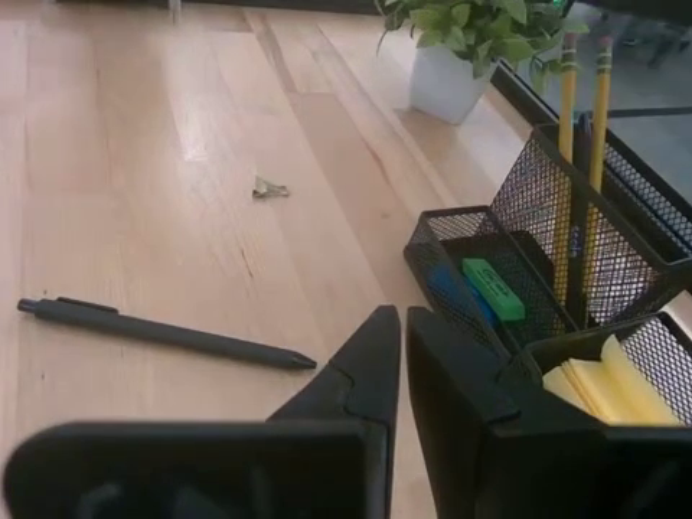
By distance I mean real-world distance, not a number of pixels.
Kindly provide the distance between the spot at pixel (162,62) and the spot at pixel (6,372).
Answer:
Just about 28.1 cm.
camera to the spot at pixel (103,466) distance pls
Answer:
About 3.4 cm.
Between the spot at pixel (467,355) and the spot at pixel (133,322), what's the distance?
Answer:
Roughly 19.8 cm in a straight line.
